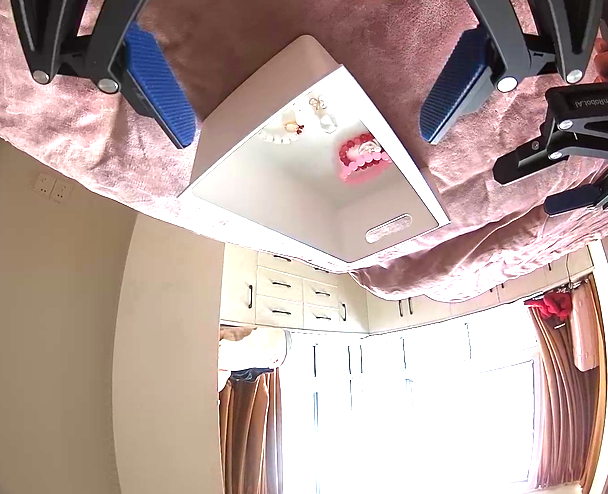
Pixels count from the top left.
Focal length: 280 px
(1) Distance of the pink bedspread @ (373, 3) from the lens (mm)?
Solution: 163
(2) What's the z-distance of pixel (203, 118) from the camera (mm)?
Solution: 266
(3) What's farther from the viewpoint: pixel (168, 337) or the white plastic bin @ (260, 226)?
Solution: pixel (168, 337)
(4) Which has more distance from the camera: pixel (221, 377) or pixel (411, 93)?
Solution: pixel (221, 377)
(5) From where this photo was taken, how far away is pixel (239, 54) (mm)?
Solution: 207
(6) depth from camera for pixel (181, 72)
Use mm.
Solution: 210
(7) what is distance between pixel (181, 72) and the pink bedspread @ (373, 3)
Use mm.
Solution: 190
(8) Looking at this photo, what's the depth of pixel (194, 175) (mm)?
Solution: 228
